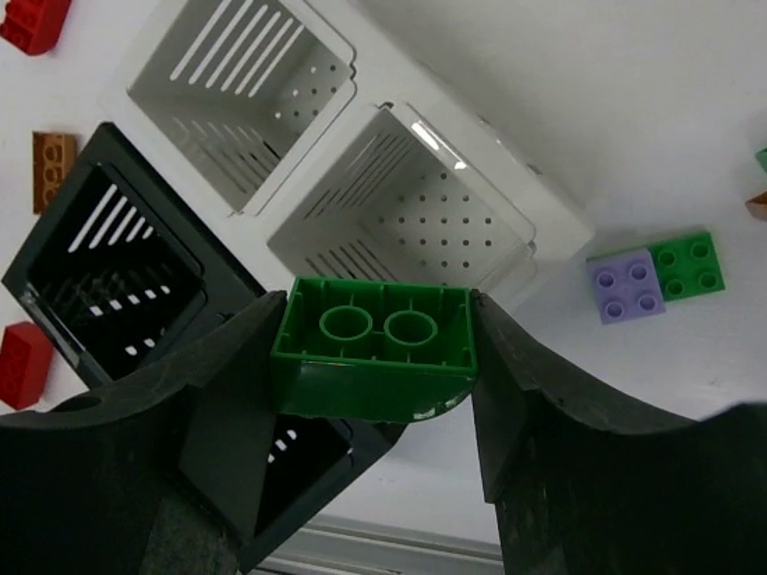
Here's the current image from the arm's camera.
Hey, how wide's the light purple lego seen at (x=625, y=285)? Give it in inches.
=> around 1.2 in
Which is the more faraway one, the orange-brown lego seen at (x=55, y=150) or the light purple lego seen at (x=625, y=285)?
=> the orange-brown lego
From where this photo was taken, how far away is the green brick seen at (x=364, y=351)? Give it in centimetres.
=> around 12.9 cm
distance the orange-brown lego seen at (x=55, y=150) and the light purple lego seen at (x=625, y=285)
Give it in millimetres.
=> around 398 mm
